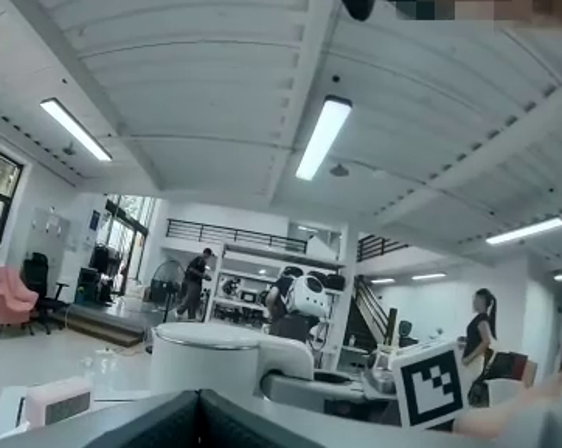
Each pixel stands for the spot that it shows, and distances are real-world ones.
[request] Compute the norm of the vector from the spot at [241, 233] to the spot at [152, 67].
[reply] 3.65 meters
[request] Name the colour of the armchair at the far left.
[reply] Pink
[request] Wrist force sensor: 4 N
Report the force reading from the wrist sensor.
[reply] 4 N
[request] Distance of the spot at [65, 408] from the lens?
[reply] 0.20 meters
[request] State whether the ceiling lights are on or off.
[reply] The ceiling lights are on.
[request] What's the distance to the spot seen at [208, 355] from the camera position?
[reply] 0.19 meters
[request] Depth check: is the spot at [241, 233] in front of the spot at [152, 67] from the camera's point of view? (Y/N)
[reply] N
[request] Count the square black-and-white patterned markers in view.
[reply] One marker
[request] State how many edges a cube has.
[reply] A cube has twelve edges.
